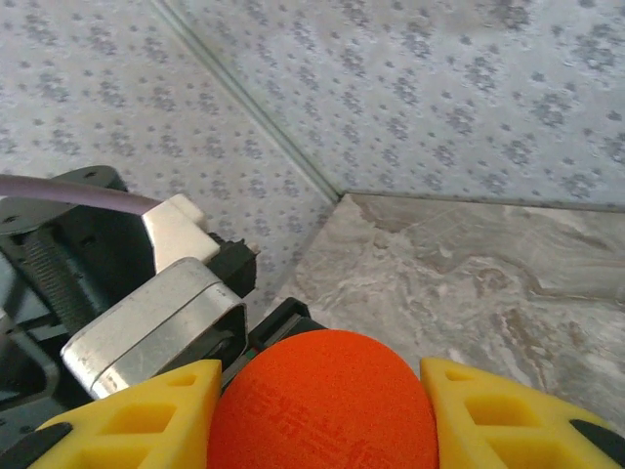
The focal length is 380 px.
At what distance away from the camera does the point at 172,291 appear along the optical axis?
0.103 m

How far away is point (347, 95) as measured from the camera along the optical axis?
0.623 m

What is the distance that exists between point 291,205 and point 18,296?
2.491 feet

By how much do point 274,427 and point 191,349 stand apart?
0.125ft

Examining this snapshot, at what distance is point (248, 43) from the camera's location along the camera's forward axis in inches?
25.98

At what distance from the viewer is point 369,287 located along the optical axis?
675 millimetres

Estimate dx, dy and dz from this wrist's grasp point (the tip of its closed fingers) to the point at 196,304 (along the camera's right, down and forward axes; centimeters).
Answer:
(-3.2, -1.7, 0.8)

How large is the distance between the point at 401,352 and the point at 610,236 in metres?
0.305

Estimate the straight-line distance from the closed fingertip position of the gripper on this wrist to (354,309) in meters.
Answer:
0.586

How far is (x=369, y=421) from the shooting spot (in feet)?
0.236

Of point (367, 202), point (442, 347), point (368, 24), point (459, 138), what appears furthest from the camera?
point (367, 202)

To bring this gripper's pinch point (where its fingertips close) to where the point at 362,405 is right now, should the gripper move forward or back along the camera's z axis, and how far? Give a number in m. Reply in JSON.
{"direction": "back", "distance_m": 0.019}

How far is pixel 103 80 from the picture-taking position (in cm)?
66.0

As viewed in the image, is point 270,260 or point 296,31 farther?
point 270,260

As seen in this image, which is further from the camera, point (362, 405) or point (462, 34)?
point (462, 34)

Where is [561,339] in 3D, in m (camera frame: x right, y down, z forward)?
(0.283, 0.120, 0.432)

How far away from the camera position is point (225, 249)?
127 millimetres

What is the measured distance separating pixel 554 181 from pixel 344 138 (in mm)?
368

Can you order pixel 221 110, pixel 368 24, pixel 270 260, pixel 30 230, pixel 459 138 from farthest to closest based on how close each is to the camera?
pixel 270 260, pixel 221 110, pixel 459 138, pixel 368 24, pixel 30 230

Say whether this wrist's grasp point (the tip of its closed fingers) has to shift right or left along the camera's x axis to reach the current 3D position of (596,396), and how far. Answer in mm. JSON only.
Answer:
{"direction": "right", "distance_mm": 284}

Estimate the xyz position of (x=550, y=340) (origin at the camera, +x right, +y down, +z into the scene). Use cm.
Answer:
(27.4, 12.2, 43.8)

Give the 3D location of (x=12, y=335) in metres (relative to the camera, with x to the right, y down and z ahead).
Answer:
(-0.138, 0.046, 0.172)

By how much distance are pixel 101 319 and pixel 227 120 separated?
2.478ft

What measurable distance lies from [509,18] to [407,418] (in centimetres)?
43.3

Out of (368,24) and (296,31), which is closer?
(368,24)

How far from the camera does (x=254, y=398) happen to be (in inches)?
3.01

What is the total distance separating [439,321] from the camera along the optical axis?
1.788 feet
